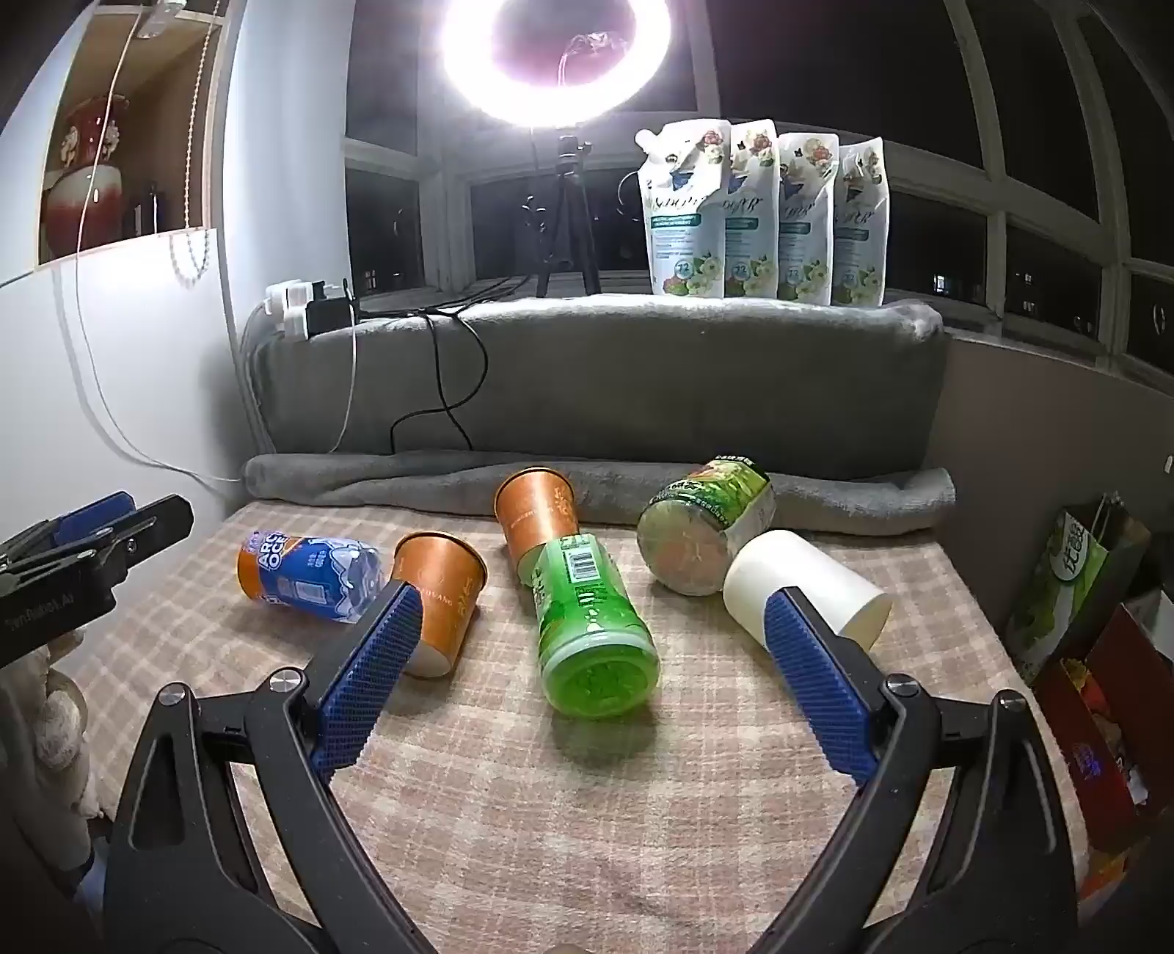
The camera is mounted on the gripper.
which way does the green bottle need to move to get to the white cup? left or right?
right
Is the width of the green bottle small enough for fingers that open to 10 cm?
yes
